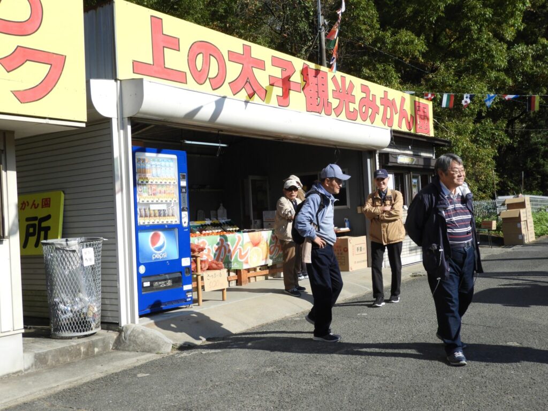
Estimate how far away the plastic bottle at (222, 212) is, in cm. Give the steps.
Edge pixels: (221, 202), (222, 219)
Real size ~ 29.6 cm
Size in pixels = sqrt((222 - 221)**2 + (219 - 202)**2) = 17 px
Focal length ~ 630 px
Depth = focal length * real size / size in pixels = 630 * 29.6 / 17 = 1096.9 cm
